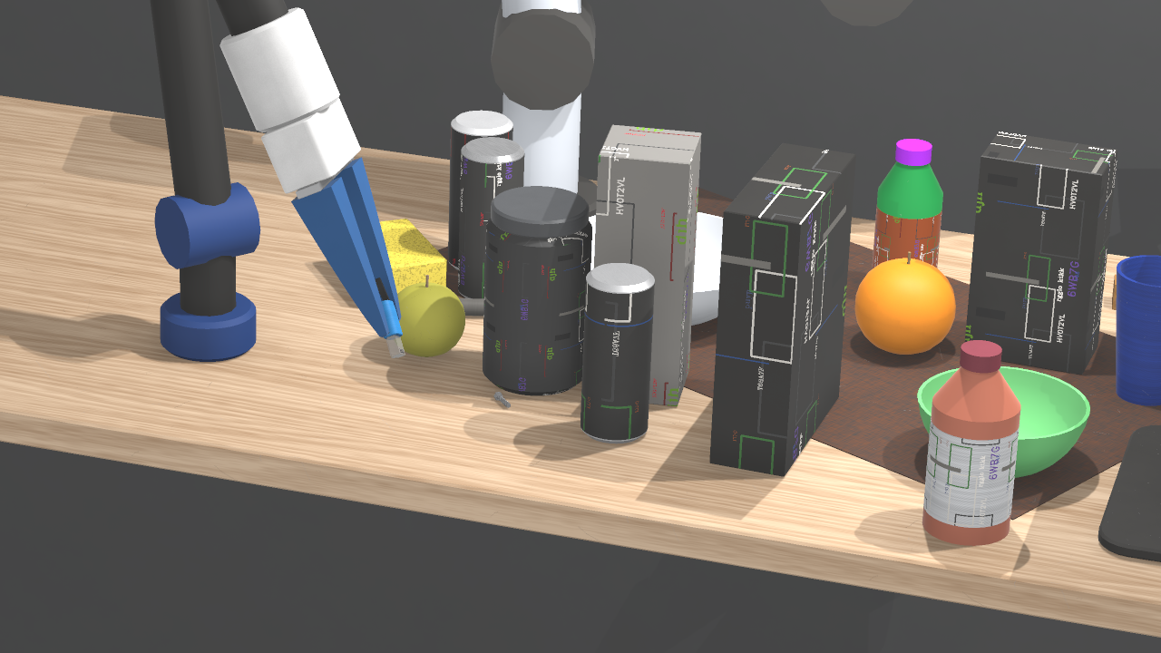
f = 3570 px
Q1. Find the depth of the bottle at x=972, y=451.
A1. 2.6 m

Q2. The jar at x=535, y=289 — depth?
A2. 2.8 m

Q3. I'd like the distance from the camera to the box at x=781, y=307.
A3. 2.7 m

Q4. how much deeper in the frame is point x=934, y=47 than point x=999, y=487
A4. 0.8 m

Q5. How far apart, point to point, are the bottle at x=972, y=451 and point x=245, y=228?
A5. 0.6 m

